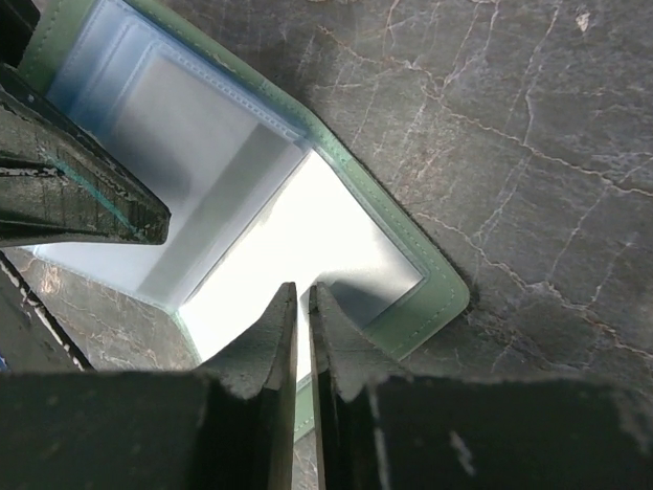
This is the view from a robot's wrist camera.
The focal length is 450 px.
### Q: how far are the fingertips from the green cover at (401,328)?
33 millimetres

